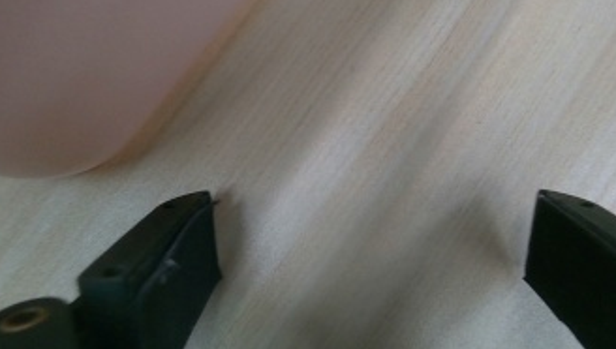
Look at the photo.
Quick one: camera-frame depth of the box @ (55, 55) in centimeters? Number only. 6.6
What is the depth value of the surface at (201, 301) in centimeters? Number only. 8.4
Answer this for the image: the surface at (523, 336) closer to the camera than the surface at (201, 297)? No.
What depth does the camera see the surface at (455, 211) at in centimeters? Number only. 10.7
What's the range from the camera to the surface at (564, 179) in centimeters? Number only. 10.8
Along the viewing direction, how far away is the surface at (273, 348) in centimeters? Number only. 10.3
